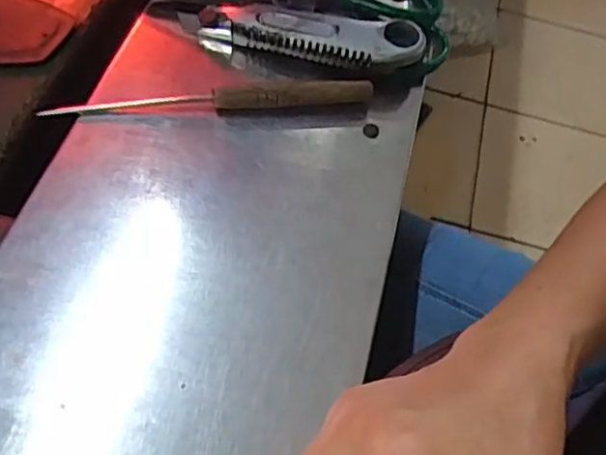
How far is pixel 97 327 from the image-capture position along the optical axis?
312 millimetres

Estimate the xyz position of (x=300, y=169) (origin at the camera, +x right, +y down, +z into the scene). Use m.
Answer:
(-0.001, -0.034, 0.384)

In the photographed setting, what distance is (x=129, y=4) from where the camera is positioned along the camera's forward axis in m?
0.469

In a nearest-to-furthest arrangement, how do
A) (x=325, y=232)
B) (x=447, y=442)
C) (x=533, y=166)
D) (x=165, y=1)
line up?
(x=447, y=442) < (x=325, y=232) < (x=165, y=1) < (x=533, y=166)

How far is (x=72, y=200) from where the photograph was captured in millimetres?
358

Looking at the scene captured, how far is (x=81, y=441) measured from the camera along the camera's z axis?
283 mm

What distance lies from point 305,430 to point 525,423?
11.0 cm

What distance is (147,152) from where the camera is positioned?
1.245ft

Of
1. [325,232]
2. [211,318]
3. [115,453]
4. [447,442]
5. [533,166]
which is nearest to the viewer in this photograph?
[447,442]

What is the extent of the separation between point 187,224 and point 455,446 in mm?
195

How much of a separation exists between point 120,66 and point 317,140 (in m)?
0.136

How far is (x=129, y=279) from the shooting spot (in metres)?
0.328

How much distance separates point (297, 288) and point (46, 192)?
14.9 cm

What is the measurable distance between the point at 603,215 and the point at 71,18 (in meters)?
0.371

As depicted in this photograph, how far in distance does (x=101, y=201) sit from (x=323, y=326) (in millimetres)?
140

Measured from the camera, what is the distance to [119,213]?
1.147ft

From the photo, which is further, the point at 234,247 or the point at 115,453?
the point at 234,247

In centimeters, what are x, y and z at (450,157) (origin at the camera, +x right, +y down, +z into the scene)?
(33.7, -15.9, 145.3)

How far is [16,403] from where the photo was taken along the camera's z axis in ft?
0.951

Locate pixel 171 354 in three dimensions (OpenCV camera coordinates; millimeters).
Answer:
(-63, 61, 310)

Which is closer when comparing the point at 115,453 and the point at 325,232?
the point at 115,453

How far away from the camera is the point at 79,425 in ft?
0.940

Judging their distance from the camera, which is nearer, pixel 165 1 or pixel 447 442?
pixel 447 442
